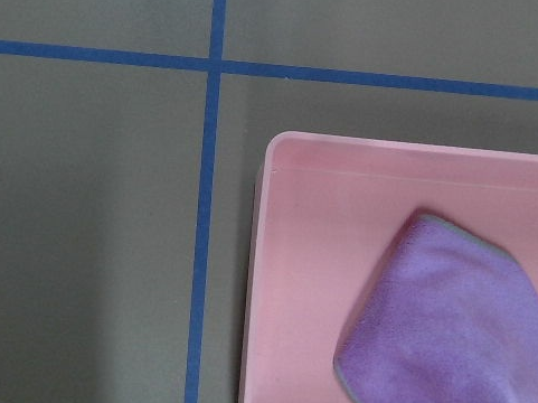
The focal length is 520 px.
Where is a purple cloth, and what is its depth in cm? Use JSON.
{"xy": [451, 347], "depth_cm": 38.2}
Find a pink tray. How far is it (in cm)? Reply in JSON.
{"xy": [337, 196], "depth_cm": 40.1}
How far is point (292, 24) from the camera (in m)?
0.41
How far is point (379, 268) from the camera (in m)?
0.41
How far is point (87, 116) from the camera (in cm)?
39.1
